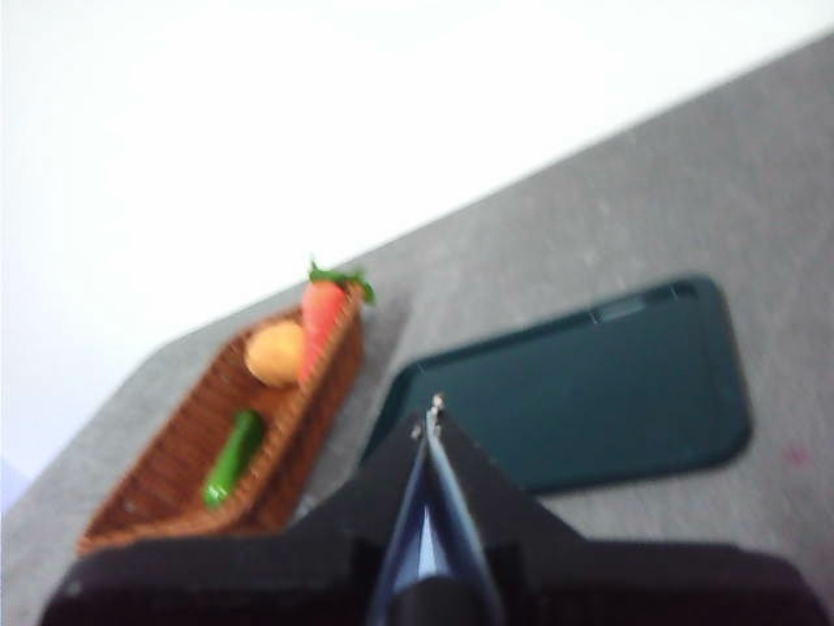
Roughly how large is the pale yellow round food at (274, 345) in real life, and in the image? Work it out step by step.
Real span ≈ 6.2 cm
Edges: (274, 324), (274, 385)
Span in the image = 385 - 324 = 61 px
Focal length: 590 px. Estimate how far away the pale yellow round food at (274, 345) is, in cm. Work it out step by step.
Depth = focal length × real span / span in the image = 590 × 6.2 / 61 = 60.0 cm
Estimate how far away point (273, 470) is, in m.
0.411
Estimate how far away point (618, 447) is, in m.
0.332
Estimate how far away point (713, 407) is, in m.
0.319
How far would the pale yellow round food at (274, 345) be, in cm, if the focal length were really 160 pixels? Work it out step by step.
Depth = focal length × real span / span in the image = 160 × 6.2 / 61 = 16.3 cm
